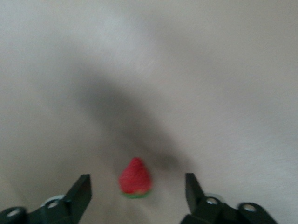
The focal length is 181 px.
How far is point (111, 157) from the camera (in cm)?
20.7
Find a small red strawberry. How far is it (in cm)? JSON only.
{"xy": [135, 179], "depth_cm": 18.9}
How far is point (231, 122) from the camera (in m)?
0.19
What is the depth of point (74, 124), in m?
0.22
